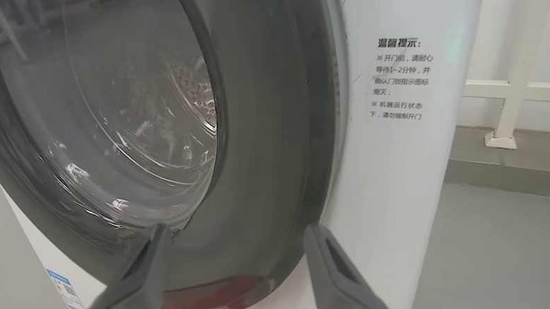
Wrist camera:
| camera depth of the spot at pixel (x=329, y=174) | 22.7cm |
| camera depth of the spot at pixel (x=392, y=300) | 29.1cm |
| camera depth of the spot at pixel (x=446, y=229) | 88.0cm |
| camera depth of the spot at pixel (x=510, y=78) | 105.8cm |
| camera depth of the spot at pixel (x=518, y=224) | 88.9cm |
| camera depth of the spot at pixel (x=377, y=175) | 25.2cm |
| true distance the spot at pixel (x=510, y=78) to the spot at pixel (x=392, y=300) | 99.2cm |
